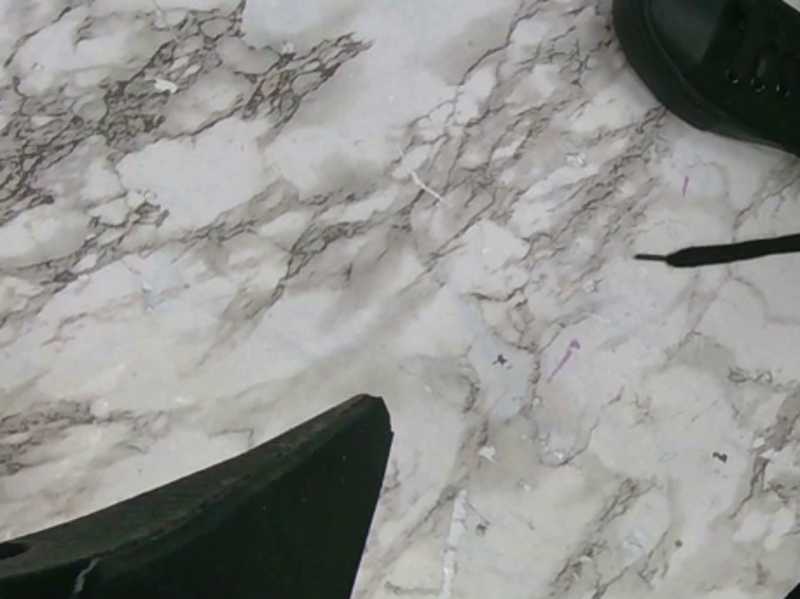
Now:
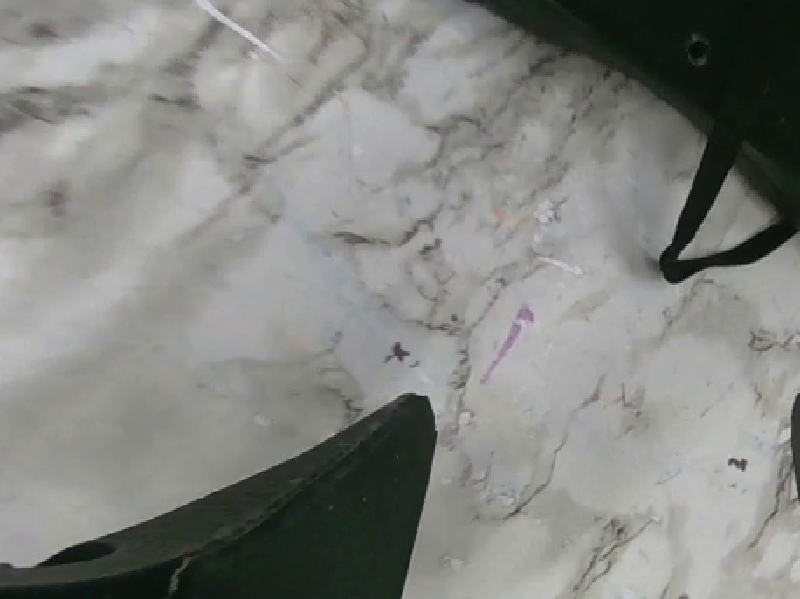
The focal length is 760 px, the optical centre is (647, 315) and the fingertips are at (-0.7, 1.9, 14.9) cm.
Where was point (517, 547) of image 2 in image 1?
[565, 485]
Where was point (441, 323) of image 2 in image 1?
[525, 346]
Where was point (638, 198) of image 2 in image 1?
[649, 279]
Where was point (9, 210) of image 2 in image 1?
[329, 276]
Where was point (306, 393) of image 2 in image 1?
[451, 377]
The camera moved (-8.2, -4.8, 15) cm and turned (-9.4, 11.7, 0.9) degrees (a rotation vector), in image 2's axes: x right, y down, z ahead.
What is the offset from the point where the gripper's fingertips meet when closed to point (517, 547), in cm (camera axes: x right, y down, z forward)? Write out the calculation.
In image 1: (565, 485)
Lens distortion: small
Without the rotation = (565, 485) rotated by (9.4, -11.7, -0.9) degrees = (408, 364)
Parallax in y = 364 − 547 = -183 px
Pixels from centre = 364 − 315 = 49 px
Depth = (focal length × move down − pixels from centre × move ahead) ÷ parallax = (760 × (-4.8) − 49 × 15) ÷ (-183) = (-3648 − 735) ÷ (-183) = -4383 ÷ (-183) = 24.0 cm
Right of the camera = (x − centre x) × depth ÷ focal length = (517 − 647) × 24.0 ÷ 760 = -4.1 cm
Down from the camera = (y − centre y) × depth ÷ focal length = (547 − 315) × 24.0 ÷ 760 = 7.3 cm
From the fingertips = (right, down, depth) − fingertips = (-4.1, 7.3, 24.0) − (-0.7, 1.9, 14.9) = (-3.4, 5.4, 9.1) cm
Between the fingers? no
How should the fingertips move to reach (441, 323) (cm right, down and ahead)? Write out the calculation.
In image 1: (525, 346)
Lens distortion: small
Without the rotation = (525, 346) rotated by (9.4, -11.7, -0.9) degrees = (356, 222)
Parallax in y = 222 − 323 = -101 px
Pixels from centre = 222 − 315 = -93 px
Depth = (focal length × move down − pixels from centre × move ahead) ÷ parallax = (760 × (-4.8) − (-93) × 15) ÷ (-101) = (-3648 − (-1395)) ÷ (-101) = -2253 ÷ (-101) = 22.3 cm
Right of the camera = (x − centre x) × depth ÷ focal length = (441 − 647) × 22.3 ÷ 760 = -6.0 cm
Down from the camera = (y − centre y) × depth ÷ focal length = (323 − 315) × 22.3 ÷ 760 = 0.2 cm
From the fingertips = (right, down, depth) − fingertips = (-6.0, 0.2, 22.3) − (-0.7, 1.9, 14.9) = (-5.3, -1.7, 7.4) cm
Between the fingers? no
